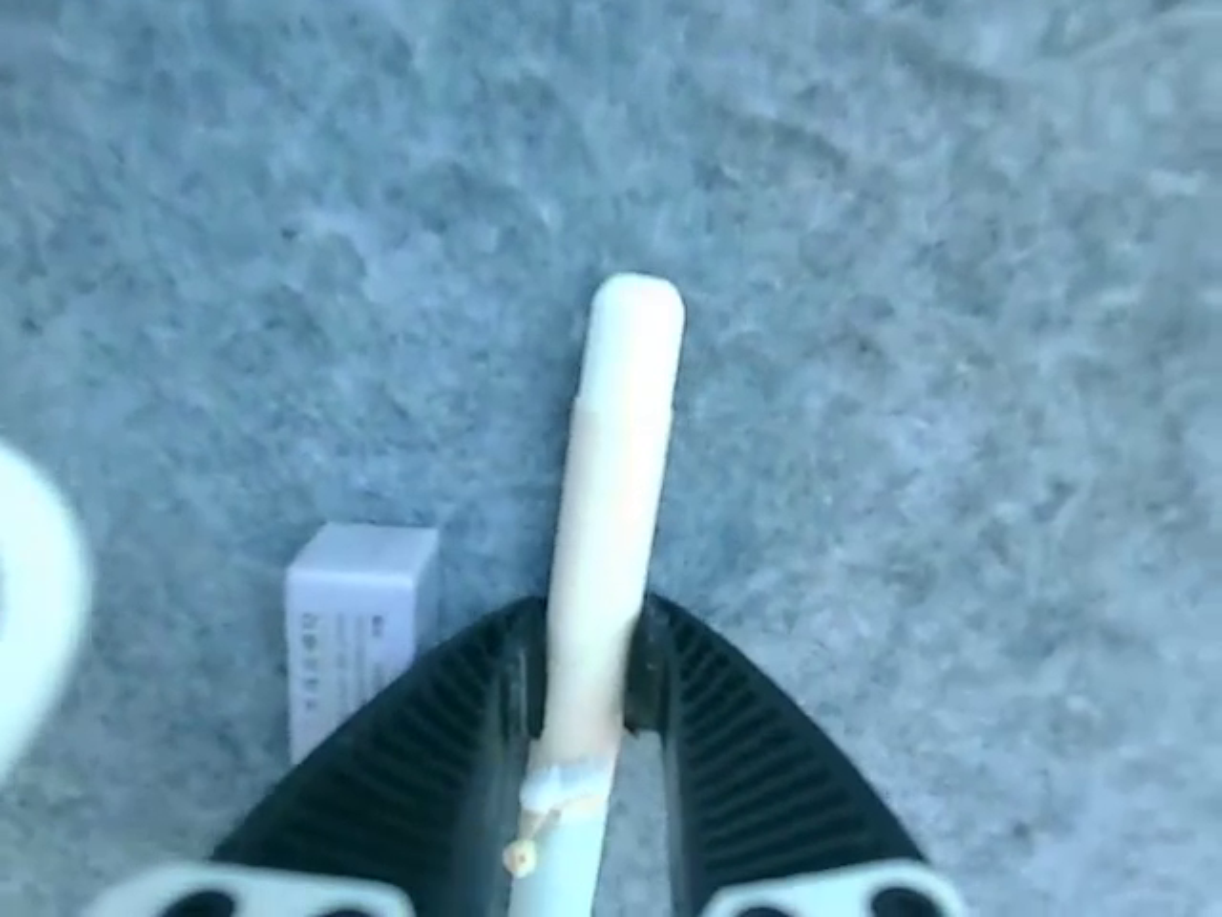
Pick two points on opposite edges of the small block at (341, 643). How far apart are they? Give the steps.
Physical size ~ 1.5 cm
Opposite edges: (288, 642), (416, 646)
Apparent size = sqrt((416 - 288)**2 + (646 - 642)**2) = 128 px
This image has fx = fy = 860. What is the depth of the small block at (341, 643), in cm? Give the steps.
Depth = focal length * physical size / apparent size = 860 * 1.5 / 128 = 10.1 cm
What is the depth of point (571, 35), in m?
0.10
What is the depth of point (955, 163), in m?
0.10
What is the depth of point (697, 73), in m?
0.10
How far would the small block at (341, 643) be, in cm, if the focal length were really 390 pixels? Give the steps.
Depth = focal length * physical size / apparent size = 390 * 1.5 / 128 = 4.6 cm
